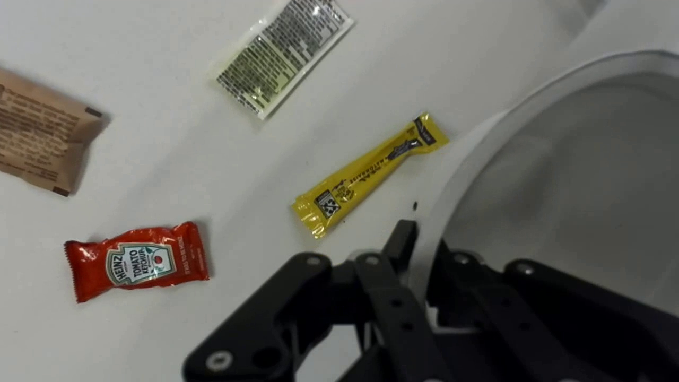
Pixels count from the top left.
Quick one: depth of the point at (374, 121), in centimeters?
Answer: 24.6 centimeters
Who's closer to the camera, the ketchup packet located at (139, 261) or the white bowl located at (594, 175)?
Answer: The white bowl
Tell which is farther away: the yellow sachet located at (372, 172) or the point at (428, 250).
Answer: The yellow sachet located at (372, 172)
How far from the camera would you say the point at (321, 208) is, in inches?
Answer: 9.8 inches
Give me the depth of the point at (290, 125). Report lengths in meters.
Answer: 0.230 meters
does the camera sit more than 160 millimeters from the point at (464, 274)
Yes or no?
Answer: No
